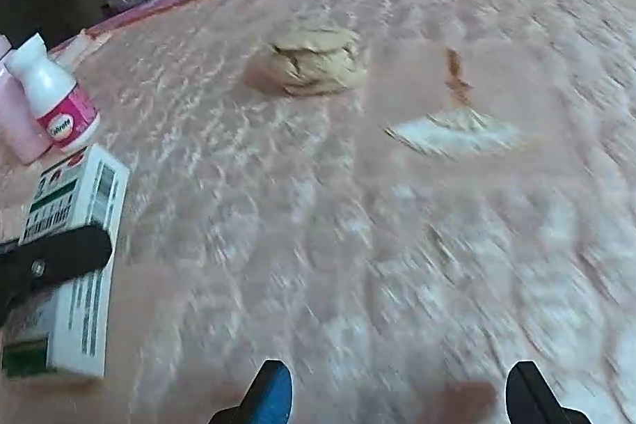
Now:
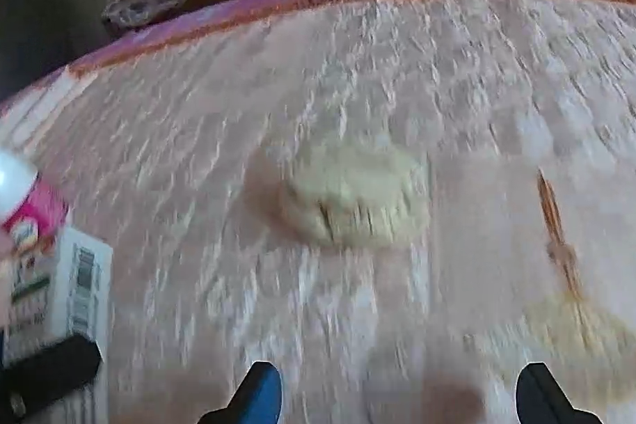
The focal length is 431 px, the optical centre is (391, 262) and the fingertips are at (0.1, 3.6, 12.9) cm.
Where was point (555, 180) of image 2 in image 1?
[460, 51]
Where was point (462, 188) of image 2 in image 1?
[395, 60]
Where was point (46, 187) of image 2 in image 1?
[83, 93]
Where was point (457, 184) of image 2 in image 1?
[392, 58]
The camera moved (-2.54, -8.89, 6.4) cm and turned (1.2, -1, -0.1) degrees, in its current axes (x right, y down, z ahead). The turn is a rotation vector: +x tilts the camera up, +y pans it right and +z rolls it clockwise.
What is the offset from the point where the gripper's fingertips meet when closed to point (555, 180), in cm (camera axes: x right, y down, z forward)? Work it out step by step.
Same point in image 1: (460, 51)
Lens distortion: too large to triangulate
Estimated depth ≈ 17.9 cm
Right of the camera ≈ 7.3 cm
Down from the camera ≈ -3.6 cm
From the fingertips = (right, down, depth) - fingertips = (7.3, -3.6, 17.9) - (0.1, 3.6, 12.9) = (7.2, -7.2, 5.0) cm
Between the fingers? no
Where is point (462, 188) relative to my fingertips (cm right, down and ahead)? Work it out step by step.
Same point in image 1: (395, 60)
Lens distortion: too large to triangulate
Estimated depth ≈ 18.7 cm
Right of the camera = (x - centre x) × depth / focal length = (462 - 391) × 18.7 / 431 = 3.1 cm
Down from the camera = (y - centre y) × depth / focal length = (188 - 262) × 18.7 / 431 = -3.2 cm
From the fingertips = (right, down, depth) - fingertips = (3.1, -3.2, 18.7) - (0.1, 3.6, 12.9) = (3.0, -6.8, 5.8) cm
Between the fingers? no
